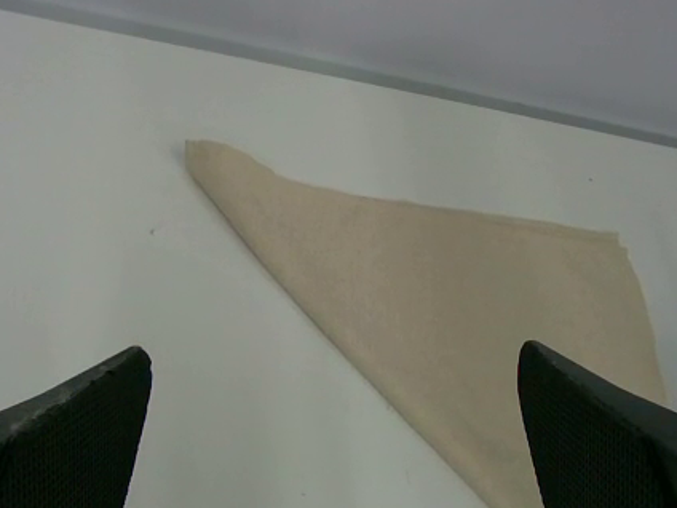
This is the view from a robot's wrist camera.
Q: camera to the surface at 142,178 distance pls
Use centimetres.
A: 51.3
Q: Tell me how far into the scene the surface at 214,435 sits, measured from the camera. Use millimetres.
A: 434
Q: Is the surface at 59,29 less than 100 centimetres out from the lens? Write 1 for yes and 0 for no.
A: 1
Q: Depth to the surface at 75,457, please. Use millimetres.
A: 106
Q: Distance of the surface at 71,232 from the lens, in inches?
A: 18.4
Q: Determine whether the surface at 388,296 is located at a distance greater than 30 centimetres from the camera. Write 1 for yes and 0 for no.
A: 1
